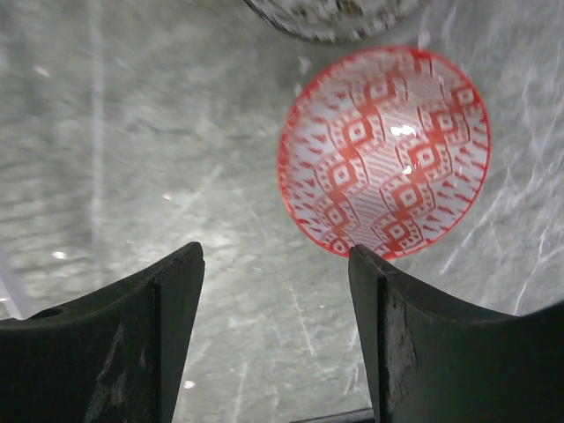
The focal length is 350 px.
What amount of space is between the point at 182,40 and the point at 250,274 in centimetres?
17.2

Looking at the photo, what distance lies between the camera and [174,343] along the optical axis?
11.2 centimetres

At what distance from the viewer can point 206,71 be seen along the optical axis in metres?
0.220

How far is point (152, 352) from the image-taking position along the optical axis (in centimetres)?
9.3

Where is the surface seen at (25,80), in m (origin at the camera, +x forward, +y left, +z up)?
(0.216, 0.166, 0.081)

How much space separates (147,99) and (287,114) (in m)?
0.092

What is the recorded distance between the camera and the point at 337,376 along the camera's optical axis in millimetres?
321

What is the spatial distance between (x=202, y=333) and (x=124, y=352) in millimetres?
233

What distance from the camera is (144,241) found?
26.1 centimetres

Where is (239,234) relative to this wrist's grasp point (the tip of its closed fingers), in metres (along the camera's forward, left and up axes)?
(0.114, 0.034, -0.003)

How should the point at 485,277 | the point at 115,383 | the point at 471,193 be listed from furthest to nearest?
the point at 485,277 > the point at 471,193 > the point at 115,383

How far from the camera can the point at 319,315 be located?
29.4 centimetres

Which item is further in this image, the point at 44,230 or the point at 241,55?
the point at 44,230

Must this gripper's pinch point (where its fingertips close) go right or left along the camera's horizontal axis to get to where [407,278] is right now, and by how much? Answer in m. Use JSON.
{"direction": "right", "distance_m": 0.038}

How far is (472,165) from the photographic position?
198 mm

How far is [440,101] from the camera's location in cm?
19.1

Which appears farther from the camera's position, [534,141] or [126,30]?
[534,141]

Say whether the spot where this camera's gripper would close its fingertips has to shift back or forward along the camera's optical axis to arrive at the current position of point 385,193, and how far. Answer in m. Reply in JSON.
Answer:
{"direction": "forward", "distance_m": 0.076}

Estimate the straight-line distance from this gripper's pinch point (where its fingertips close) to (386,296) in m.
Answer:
0.064

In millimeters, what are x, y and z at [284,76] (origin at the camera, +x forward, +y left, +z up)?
(224, 3, 86)

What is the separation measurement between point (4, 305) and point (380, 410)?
1.014 feet

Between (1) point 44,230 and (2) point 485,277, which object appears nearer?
(1) point 44,230

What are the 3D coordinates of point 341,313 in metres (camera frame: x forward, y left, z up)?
(0.295, -0.045, -0.089)

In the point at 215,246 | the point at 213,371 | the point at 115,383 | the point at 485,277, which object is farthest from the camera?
the point at 213,371

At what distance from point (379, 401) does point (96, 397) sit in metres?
0.076

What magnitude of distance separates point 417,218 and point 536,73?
0.134m

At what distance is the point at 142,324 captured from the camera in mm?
86
